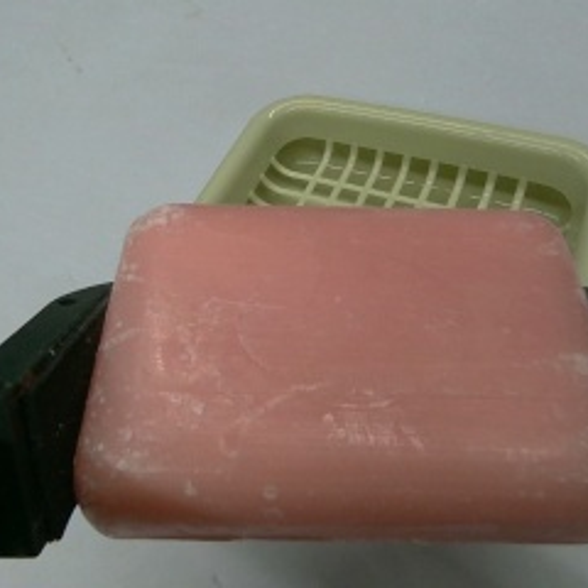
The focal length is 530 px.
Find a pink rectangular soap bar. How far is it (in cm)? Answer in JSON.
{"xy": [356, 385], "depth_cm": 6.8}
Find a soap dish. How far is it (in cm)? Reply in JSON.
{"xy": [327, 153], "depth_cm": 19.7}
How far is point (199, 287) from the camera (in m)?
0.077
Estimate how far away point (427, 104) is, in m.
0.229
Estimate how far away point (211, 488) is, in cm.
6.2
